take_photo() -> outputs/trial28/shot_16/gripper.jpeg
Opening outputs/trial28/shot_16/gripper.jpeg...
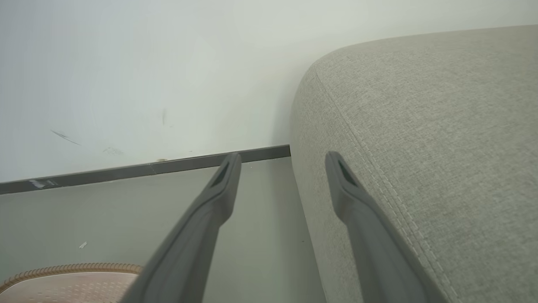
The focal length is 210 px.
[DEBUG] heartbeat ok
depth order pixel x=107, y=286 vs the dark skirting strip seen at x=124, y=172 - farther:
The dark skirting strip seen at x=124, y=172.
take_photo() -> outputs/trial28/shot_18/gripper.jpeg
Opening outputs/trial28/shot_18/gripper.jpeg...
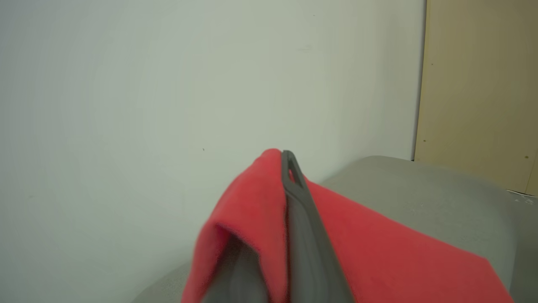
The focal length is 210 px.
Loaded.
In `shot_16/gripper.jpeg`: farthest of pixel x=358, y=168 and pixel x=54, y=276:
Pixel x=54, y=276.
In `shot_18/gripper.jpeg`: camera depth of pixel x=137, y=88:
347 mm.
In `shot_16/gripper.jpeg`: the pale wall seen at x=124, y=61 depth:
382 mm.
